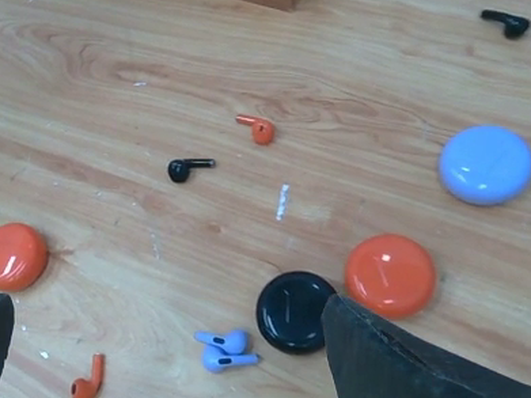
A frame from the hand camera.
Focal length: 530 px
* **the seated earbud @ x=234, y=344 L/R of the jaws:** right
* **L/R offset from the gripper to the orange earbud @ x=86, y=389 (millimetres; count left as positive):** 57
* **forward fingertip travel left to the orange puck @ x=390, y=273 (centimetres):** 9.4
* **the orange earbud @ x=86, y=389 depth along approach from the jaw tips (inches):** 2.3
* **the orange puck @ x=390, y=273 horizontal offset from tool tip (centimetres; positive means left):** -11.9
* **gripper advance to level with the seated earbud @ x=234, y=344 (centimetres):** 7.2
